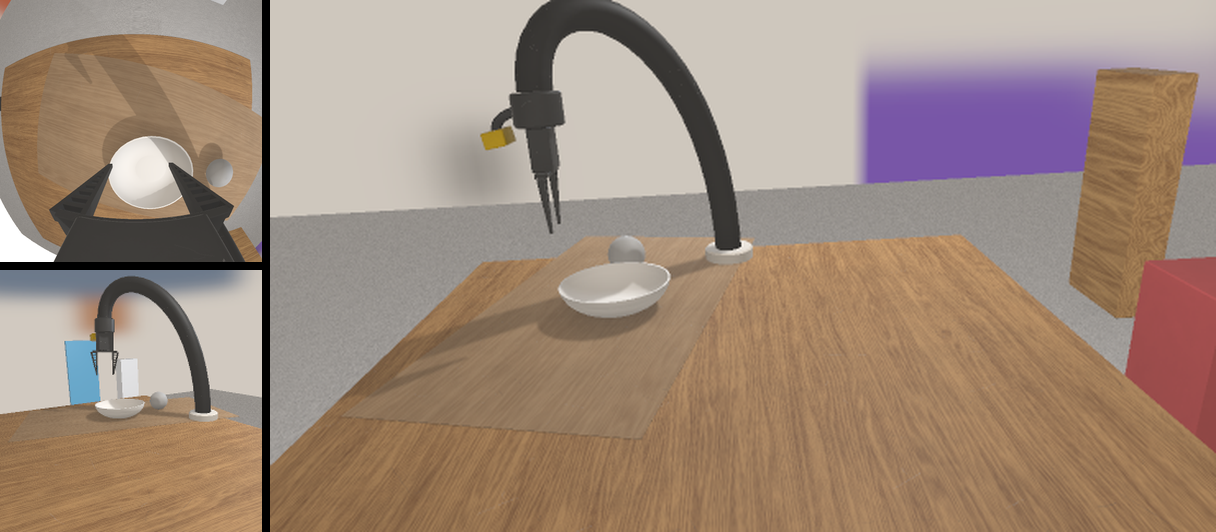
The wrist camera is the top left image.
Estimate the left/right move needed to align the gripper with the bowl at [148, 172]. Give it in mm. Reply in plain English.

Lining my fingers up with the bowl at [148, 172] takes a sideways move of 20 mm to the right.

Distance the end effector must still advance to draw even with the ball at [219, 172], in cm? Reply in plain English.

In the gripper's forward direction, the gap from the tips to the ball at [219, 172] measures 7.5 cm.

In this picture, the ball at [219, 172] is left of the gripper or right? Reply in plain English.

The side of the gripper that the ball at [219, 172] is on is the right.

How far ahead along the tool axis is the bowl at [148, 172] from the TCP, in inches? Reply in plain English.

Counting only the direction the gripper points, the bowl at [148, 172] is ahead of the jaw tips by 5.4 in.

